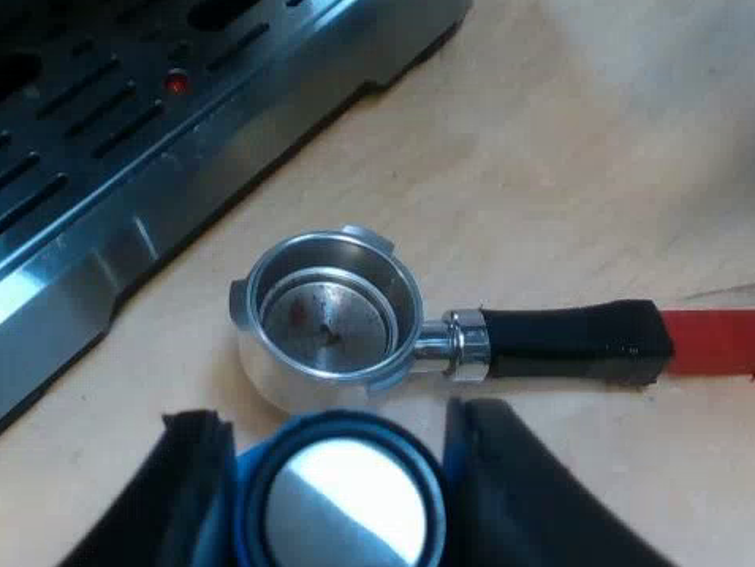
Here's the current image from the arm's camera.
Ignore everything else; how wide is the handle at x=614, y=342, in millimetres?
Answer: 26 millimetres.
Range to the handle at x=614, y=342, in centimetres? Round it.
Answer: 35 centimetres.
